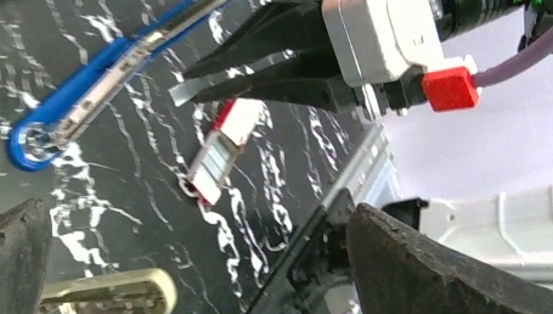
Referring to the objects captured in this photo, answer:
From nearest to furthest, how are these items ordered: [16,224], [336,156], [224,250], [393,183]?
[16,224], [224,250], [336,156], [393,183]

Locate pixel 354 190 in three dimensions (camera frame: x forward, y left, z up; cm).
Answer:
(81.0, -11.3, -5.0)

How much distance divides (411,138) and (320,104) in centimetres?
65.4

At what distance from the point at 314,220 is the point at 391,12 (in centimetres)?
49.9

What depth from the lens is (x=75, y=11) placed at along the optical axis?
410mm

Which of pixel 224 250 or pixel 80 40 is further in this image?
pixel 224 250

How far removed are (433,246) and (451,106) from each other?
0.438 ft

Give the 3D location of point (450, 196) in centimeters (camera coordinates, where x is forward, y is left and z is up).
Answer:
(94.0, -29.1, -6.7)

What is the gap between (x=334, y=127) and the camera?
31.03 inches

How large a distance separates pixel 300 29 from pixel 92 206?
0.225m

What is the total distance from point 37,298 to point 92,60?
0.317 metres

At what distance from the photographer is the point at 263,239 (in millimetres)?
595

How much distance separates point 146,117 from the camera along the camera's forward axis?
0.465m

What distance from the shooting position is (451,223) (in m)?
0.586

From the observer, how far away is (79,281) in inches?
12.63

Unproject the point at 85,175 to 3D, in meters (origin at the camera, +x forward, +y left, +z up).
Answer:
(0.399, 0.150, -0.015)

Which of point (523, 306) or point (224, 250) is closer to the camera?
point (523, 306)

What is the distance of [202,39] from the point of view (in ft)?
1.797

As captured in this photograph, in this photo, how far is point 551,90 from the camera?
2.589 feet

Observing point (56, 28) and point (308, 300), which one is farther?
point (308, 300)

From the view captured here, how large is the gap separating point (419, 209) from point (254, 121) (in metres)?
0.214

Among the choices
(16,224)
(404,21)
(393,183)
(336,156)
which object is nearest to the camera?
(16,224)

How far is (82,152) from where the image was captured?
399 mm
